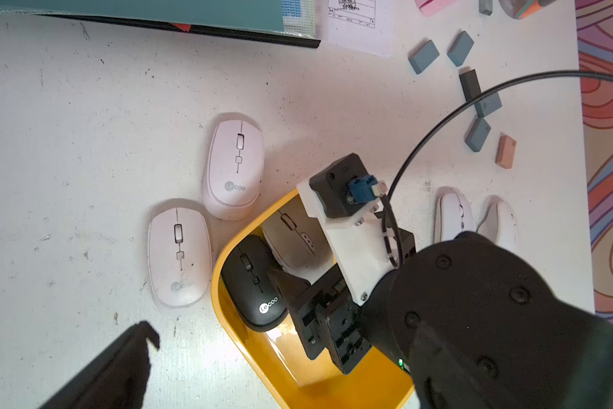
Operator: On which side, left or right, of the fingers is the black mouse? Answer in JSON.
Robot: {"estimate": "left"}
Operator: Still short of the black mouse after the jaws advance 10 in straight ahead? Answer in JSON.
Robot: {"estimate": false}
